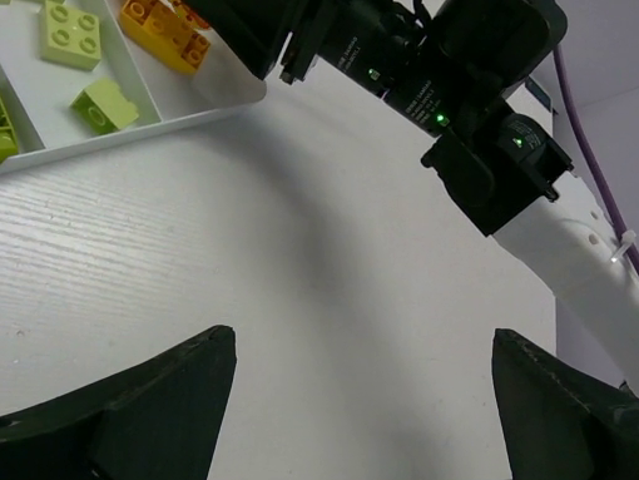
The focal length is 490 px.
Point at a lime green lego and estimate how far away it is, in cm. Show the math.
Location: (69, 30)
Opposite edges: (63, 63), (76, 9)
Size in the image = √((76 - 63)² + (63 - 9)²) = 56 px
Physical size ≈ 3.7 cm
Depth = focal length · physical size / size in the image = 490 · 3.7 / 56 = 32.4 cm
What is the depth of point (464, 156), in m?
0.325
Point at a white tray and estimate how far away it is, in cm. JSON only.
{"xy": [39, 89], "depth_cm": 32.4}
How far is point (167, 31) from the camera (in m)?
0.374
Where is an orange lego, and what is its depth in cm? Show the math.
Location: (147, 20)
Opposite edges: (149, 52), (176, 16)
Size in the image = √((176 - 149)² + (52 - 16)²) = 45 px
Physical size ≈ 3.5 cm
Depth = focal length · physical size / size in the image = 490 · 3.5 / 45 = 38.1 cm
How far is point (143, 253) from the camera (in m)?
0.366
